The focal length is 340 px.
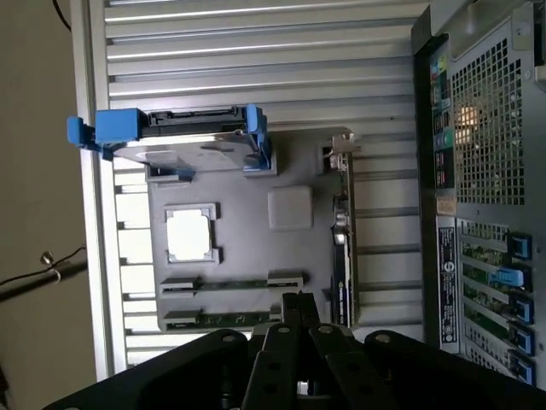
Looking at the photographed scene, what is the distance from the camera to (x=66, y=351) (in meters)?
1.244

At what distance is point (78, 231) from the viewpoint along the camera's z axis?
1.224 metres

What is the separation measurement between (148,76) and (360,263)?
30.5cm

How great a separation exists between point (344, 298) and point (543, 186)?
0.157m

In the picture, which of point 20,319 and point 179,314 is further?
point 20,319

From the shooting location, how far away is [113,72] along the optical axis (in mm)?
362

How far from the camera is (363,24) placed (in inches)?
13.74

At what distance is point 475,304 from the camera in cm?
30.6

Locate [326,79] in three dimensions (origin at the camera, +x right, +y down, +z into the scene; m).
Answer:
(0.057, -0.136, 0.352)

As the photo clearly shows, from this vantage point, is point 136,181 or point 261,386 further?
point 136,181

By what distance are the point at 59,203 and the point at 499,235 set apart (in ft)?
4.510

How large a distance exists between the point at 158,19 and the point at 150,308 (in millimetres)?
314

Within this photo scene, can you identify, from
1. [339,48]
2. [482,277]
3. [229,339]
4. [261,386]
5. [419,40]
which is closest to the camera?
[261,386]

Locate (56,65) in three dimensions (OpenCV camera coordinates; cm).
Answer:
(-78.5, -52.2, 120.8)

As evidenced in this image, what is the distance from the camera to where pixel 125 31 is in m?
0.360

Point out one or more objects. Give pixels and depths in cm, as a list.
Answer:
- computer case [490, 128]: 24.1 cm
- hard drive [182, 149]: 23.1 cm
- table [257, 51]: 35.5 cm
- grey tray [247, 247]: 35.4 cm

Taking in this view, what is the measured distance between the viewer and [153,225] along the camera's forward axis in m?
0.359

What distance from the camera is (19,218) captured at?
1.247 m
